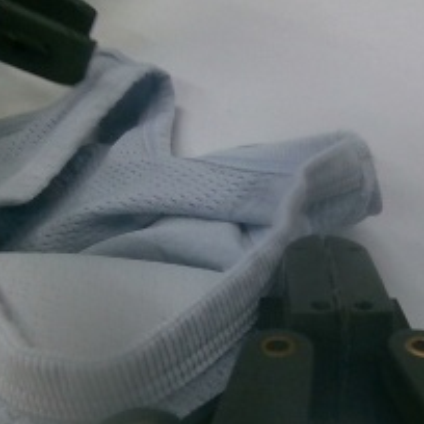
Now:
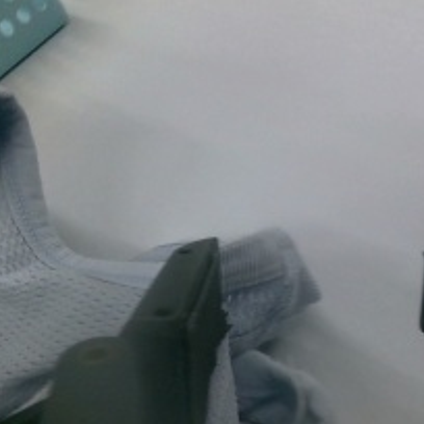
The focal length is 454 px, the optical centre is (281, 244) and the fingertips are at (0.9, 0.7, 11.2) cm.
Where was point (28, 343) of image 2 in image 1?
[120, 197]
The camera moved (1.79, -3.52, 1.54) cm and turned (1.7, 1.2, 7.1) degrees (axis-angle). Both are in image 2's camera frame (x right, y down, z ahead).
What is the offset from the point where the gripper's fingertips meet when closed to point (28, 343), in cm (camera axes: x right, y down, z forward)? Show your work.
Match in image 1: (120, 197)
Lens distortion: small
Without the rotation = (120, 197) rotated by (-1.7, -1.2, -7.1) degrees = (106, 231)
Disparity in y = 231 - 343 = -112 px
Pixels from centre = 231 - 244 = -13 px
Depth = (focal length · move down - pixels from centre · move ahead) / disparity = (454 · (-3.52) - (-13) · 1.54) / (-112) = (-1598.08 - (-20.02)) / (-112) = -1578.06 / (-112) = 14.1 cm
Right of the camera = (x - centre x) · depth / focal length = (28 - 281) · 14.1 / 454 = -7.9 cm
Down from the camera = (y - centre y) · depth / focal length = (343 - 244) · 14.1 / 454 = 3.1 cm
Offset = (right, down, depth) - fingertips = (-7.9, 3.1, 14.1) - (0.9, 0.7, 11.2) = (-8.8, 2.4, 2.9) cm
Between the fingers? no
